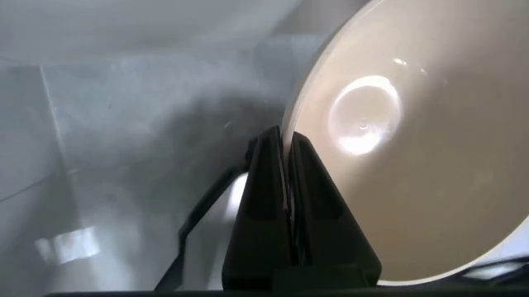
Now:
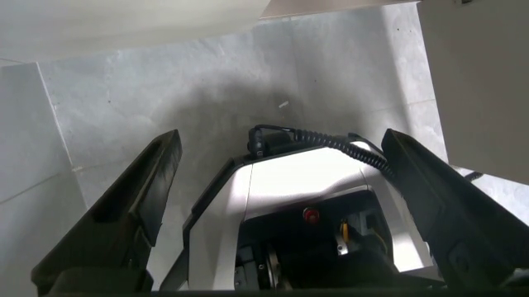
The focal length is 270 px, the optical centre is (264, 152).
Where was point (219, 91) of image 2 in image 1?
[218, 103]
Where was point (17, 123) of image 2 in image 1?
[19, 123]
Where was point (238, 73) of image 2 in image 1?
[237, 86]
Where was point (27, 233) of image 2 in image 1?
[21, 234]
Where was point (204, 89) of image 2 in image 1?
[204, 99]
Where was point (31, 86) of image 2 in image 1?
[34, 87]
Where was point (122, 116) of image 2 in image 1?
[122, 121]
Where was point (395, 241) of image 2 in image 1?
hidden
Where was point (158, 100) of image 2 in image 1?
[158, 107]
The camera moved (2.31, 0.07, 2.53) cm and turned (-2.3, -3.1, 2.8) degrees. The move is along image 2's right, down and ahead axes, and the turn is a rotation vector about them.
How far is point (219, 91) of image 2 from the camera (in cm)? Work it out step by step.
In image 1: (218, 103)
Lens distortion: small
Without the rotation = (218, 103) rotated by (2.3, 3.1, -2.8) degrees = (230, 94)
Disparity in x = 230 - 219 = 11 px
Pixels from centre = 230 - 264 = -34 px
Depth = (focal length * move right - pixels from centre * move ahead) / disparity = (270 * 2.31 - (-34) * 2.53) / 11 = (623.7 - (-86.02)) / 11 = 709.72 / 11 = 64.5 cm
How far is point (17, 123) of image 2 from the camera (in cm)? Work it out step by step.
In image 1: (19, 123)
Lens distortion: small
Without the rotation = (19, 123) rotated by (2.3, 3.1, -2.8) degrees = (42, 125)
Disparity in x = 42 - 17 = 25 px
Pixels from centre = 42 - 264 = -222 px
Depth = (focal length * move right - pixels from centre * move ahead) / disparity = (270 * 2.31 - (-222) * 2.53) / 25 = (623.7 - (-561.66)) / 25 = 1185.36 / 25 = 47.4 cm
